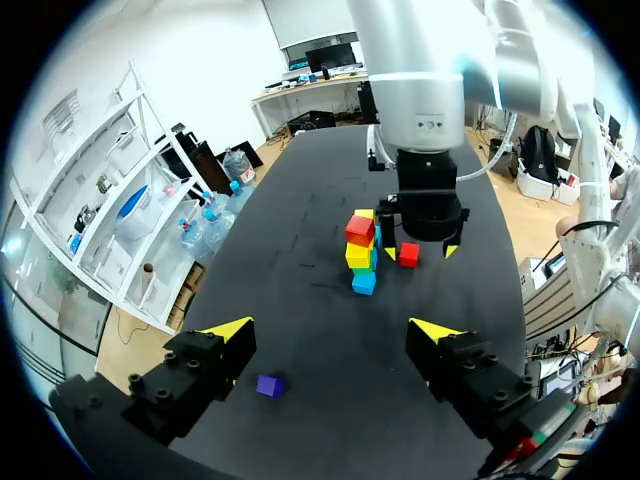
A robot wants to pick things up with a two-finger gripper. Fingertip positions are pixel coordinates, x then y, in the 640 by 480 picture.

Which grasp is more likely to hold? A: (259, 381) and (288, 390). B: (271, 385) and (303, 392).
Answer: A

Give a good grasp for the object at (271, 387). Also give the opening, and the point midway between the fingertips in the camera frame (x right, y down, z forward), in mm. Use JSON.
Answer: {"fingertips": [[256, 379], [291, 392]], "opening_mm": 66, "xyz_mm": [-89, 224, 270]}

